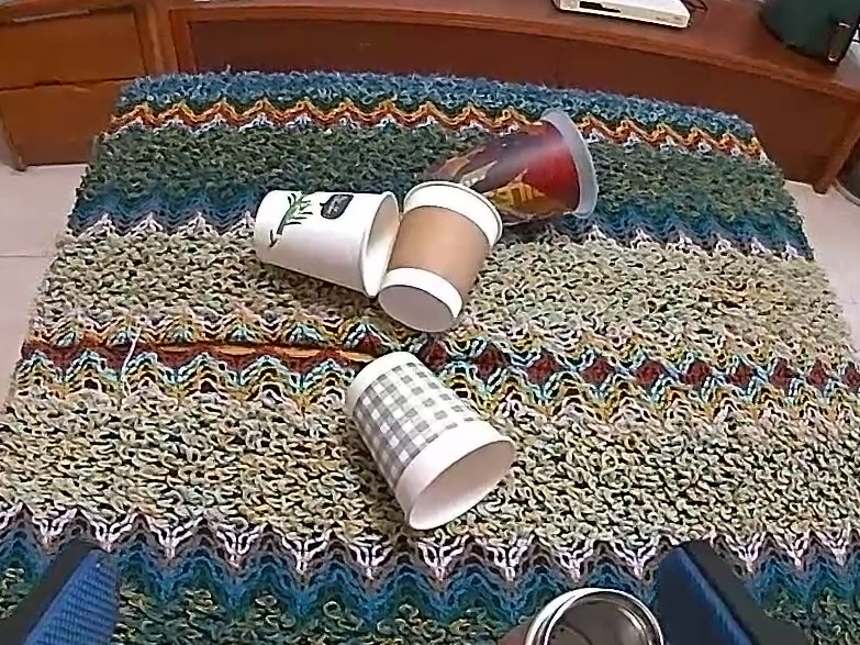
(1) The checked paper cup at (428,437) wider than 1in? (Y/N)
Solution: Y
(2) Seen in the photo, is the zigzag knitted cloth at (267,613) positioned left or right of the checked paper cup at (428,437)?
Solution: left
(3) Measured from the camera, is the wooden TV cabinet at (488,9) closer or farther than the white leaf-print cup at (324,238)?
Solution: farther
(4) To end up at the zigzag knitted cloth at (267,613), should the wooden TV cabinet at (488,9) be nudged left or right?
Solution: left
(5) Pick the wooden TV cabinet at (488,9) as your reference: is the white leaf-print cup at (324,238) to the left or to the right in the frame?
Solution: left
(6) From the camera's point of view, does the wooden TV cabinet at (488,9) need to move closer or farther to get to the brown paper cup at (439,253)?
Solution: closer
